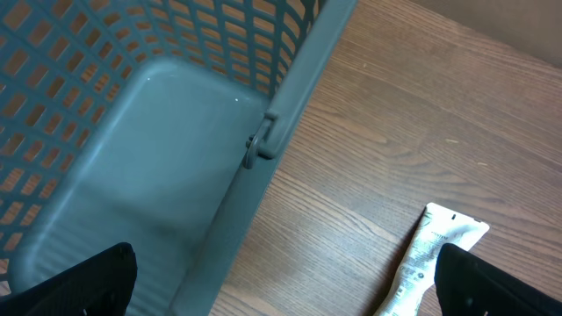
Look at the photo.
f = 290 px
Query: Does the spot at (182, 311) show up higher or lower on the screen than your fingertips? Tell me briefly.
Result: The spot at (182, 311) is lower in the photo.
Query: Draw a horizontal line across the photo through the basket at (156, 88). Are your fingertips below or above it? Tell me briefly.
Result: In the photo, the fingertips are below the basket at (156, 88).
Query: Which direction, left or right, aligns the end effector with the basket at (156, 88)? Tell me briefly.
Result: Pretty sure it's left.
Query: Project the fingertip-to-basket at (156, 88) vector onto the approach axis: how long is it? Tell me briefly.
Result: 35.1 centimetres.
